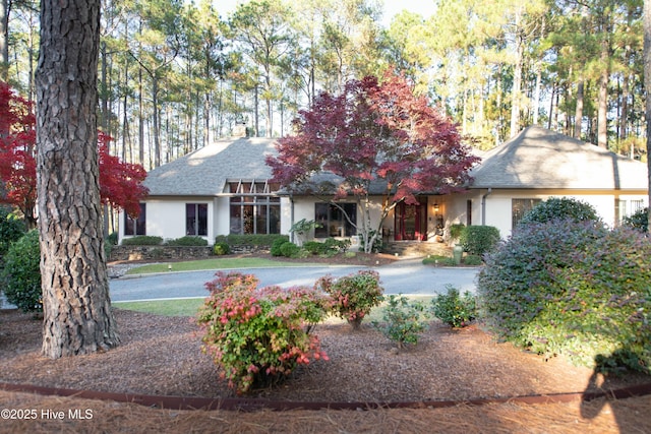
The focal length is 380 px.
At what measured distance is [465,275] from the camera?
11.0 metres

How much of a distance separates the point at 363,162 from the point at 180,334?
10496 millimetres

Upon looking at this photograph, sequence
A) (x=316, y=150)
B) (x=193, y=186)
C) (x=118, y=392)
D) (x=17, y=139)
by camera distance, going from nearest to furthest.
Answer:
(x=118, y=392) → (x=17, y=139) → (x=316, y=150) → (x=193, y=186)

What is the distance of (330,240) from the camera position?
52.4 ft

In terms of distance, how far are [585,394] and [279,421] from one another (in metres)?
2.50

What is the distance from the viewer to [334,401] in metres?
2.87

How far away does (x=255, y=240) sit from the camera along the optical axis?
17812 millimetres

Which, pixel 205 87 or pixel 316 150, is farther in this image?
pixel 205 87

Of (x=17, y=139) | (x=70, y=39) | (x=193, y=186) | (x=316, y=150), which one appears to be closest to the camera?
(x=70, y=39)

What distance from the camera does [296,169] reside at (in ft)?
46.6

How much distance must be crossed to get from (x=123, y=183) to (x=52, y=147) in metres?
8.32

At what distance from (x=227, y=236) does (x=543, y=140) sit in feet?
51.6

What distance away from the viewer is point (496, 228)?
15.3m

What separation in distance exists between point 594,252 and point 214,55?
29.7 m

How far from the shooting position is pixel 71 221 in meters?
3.77

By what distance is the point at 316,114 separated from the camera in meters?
13.9

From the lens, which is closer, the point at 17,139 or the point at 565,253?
the point at 565,253

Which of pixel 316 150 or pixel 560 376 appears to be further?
pixel 316 150

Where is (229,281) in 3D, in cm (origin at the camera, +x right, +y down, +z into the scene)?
(-116, 77, 457)

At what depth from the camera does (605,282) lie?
3646 mm

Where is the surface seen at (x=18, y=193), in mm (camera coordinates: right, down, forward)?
(-7926, -605, 9797)

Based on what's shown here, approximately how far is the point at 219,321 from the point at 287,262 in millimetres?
11058

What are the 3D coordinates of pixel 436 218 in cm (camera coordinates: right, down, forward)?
(565, 5, 1923)
